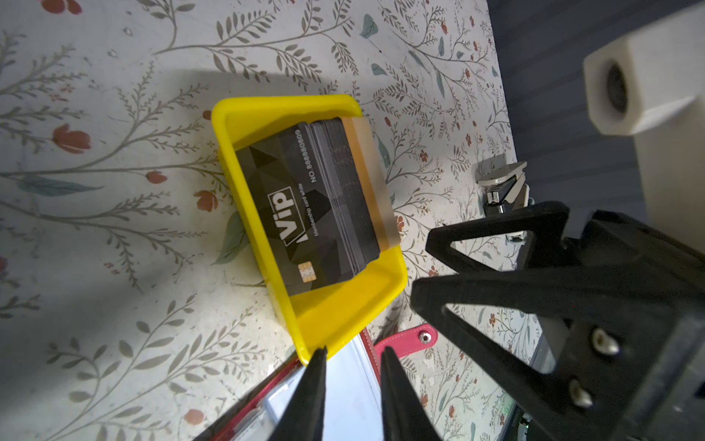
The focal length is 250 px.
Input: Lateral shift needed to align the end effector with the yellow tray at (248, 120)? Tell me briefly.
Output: Best guess: 2.0 inches to the left.
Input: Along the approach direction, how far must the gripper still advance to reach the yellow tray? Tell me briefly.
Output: About 2.7 inches.
